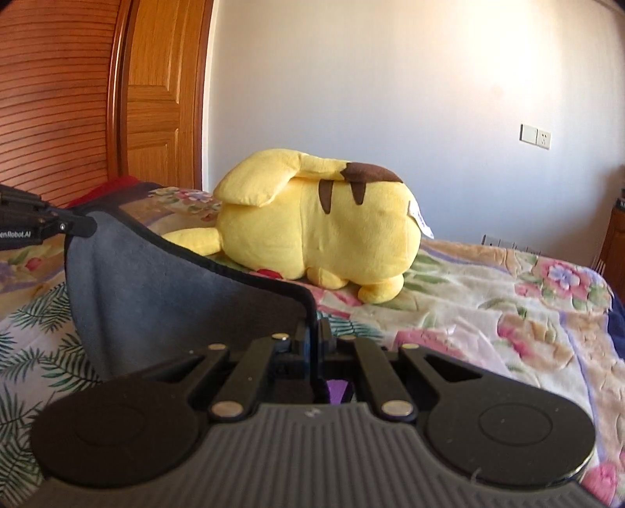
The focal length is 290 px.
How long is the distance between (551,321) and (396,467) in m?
0.581

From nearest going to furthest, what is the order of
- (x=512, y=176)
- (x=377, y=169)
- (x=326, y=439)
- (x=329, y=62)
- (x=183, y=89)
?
1. (x=326, y=439)
2. (x=377, y=169)
3. (x=512, y=176)
4. (x=329, y=62)
5. (x=183, y=89)

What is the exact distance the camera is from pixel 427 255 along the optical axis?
24.37 inches

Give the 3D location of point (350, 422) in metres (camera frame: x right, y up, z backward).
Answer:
(0.008, -0.034, -0.052)

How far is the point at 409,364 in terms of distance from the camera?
75mm

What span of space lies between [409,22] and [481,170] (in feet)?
2.716

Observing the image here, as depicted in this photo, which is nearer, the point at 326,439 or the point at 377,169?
the point at 326,439

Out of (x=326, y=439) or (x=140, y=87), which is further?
(x=140, y=87)

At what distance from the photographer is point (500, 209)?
119.3 centimetres

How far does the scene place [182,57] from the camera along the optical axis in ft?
4.231

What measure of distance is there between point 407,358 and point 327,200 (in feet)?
1.366

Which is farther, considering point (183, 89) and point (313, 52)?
point (183, 89)

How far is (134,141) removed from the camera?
1.205 m

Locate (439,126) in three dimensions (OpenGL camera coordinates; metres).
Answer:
(0.596, 0.612, -1.183)

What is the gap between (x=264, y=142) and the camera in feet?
5.162

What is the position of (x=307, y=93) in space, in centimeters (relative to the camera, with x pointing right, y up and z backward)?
(-3.4, 86.2, -136.8)

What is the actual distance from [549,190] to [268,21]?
1773 mm

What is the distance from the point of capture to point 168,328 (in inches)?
6.84

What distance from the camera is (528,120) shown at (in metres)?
0.975

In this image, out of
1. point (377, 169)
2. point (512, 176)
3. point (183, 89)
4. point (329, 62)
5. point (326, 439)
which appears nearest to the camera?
point (326, 439)

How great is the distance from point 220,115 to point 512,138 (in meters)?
1.664

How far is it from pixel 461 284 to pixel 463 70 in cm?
113.5

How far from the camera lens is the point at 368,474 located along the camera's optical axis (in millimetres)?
38
